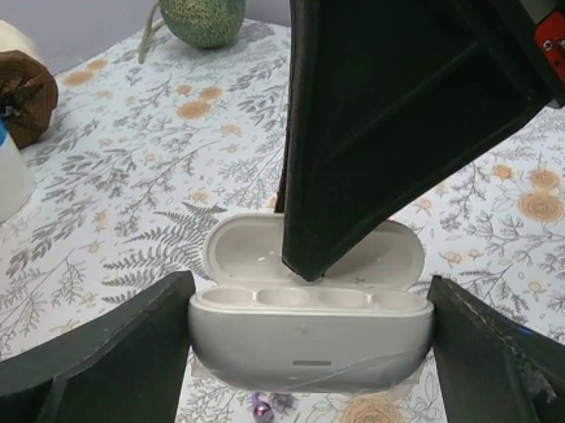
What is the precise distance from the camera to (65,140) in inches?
23.96

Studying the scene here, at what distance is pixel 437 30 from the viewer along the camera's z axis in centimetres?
12.4

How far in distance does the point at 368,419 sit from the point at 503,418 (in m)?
0.28

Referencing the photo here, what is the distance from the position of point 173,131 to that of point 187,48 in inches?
8.51

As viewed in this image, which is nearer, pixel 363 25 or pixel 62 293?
pixel 363 25

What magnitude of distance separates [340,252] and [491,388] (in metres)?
0.08

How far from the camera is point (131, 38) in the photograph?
80.3cm

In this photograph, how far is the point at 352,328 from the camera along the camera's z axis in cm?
12.3

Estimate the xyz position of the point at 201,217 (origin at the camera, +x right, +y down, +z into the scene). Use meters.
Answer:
(-0.075, 0.006, 0.486)

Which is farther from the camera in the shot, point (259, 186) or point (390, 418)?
point (259, 186)

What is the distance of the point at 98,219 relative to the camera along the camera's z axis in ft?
1.64

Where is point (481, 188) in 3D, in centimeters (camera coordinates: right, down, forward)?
(19.0, -2.2, 47.5)

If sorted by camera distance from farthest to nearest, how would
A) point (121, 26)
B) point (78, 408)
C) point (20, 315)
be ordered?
point (121, 26) → point (20, 315) → point (78, 408)

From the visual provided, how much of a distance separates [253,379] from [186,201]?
39.2 centimetres

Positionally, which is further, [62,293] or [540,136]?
[540,136]

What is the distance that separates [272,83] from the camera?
657 mm

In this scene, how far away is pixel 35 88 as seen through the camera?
0.57 m

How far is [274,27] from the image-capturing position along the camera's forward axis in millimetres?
781

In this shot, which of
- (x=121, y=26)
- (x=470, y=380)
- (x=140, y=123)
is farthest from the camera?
(x=121, y=26)

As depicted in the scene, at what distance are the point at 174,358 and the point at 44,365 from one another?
29 millimetres

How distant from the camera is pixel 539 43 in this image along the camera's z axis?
0.363ft

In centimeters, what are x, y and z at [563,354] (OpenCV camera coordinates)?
(4.8, 2.5, 8.4)

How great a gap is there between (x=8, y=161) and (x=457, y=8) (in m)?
0.50
